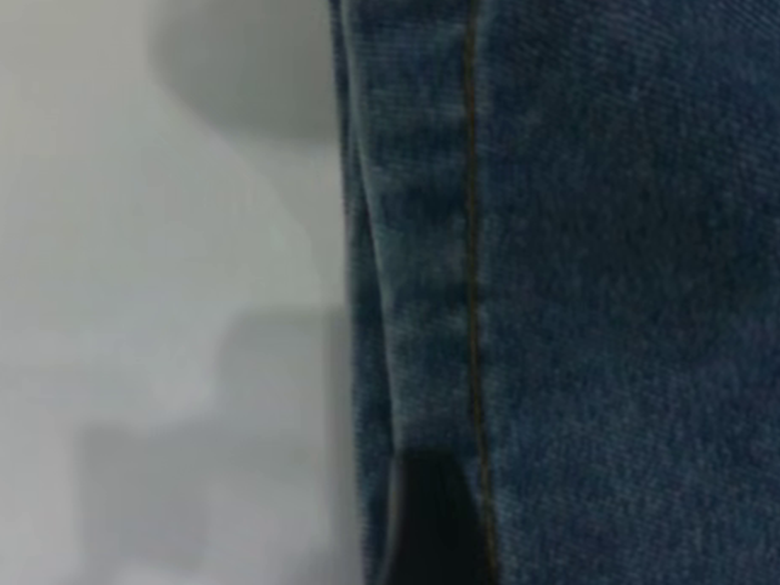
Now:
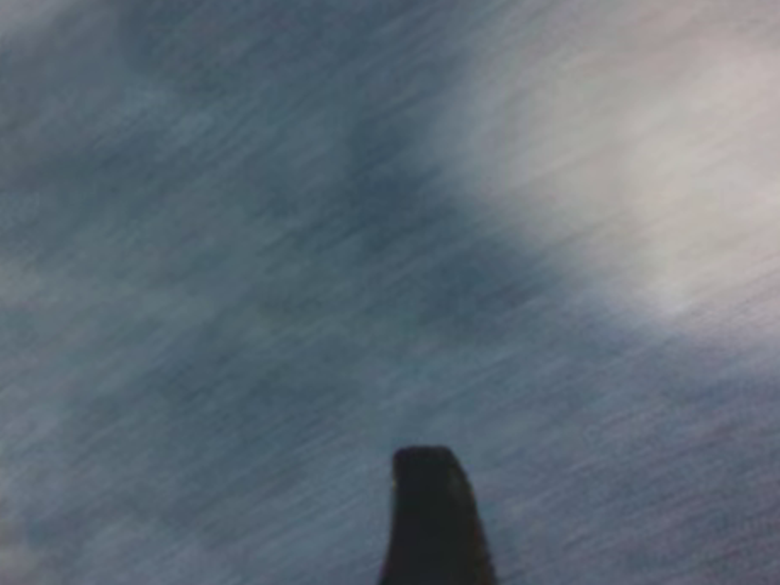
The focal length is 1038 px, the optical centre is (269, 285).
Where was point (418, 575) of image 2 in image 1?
on the gripper
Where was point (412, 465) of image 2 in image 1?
on the gripper
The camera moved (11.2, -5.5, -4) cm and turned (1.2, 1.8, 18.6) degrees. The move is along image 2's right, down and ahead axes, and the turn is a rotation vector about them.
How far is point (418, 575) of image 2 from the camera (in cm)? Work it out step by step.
In image 1: it moves with the camera, so can't triangulate
Estimated depth ≈ 9.6 cm
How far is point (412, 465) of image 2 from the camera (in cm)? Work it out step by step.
In image 1: it moves with the camera, so can't triangulate
Estimated depth ≈ 12.0 cm
